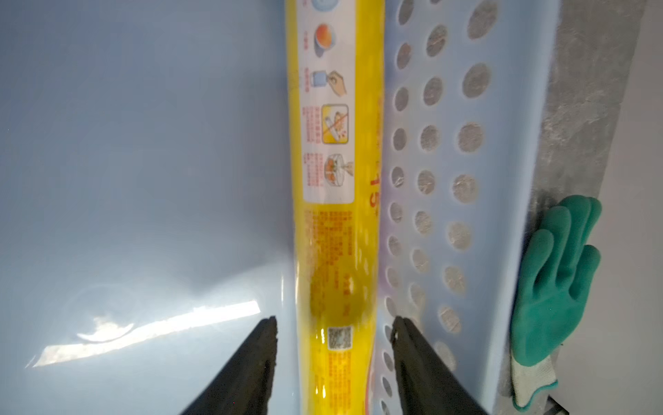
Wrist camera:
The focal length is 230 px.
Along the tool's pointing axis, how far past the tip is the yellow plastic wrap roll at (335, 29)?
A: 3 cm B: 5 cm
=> A: 3 cm
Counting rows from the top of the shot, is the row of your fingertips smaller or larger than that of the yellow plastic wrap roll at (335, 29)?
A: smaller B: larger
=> B: larger
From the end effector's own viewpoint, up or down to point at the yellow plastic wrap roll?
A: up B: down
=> A: up
